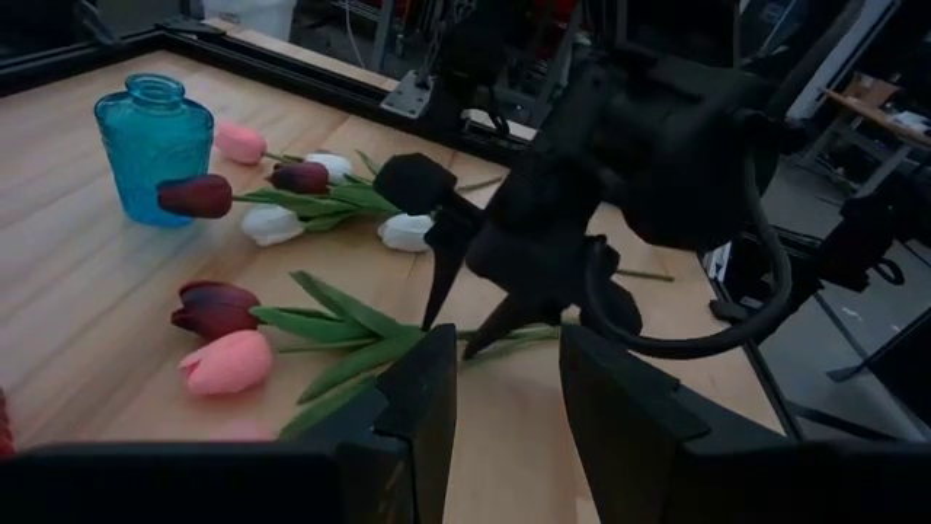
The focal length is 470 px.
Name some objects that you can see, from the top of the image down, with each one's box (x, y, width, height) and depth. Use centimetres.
1. blue glass vase: [95, 73, 119, 154], 31.4 cm
2. pink tulip: [214, 122, 75, 44], 44.0 cm
3. white tulip: [305, 153, 48, 32], 42.8 cm
4. dark red tulip: [268, 162, 61, 33], 39.0 cm
5. dark red tulip: [159, 175, 74, 43], 32.7 cm
6. white tulip: [240, 204, 64, 43], 36.3 cm
7. dark red tulip: [170, 281, 90, 60], 27.3 cm
8. pink tulip: [179, 330, 94, 66], 25.9 cm

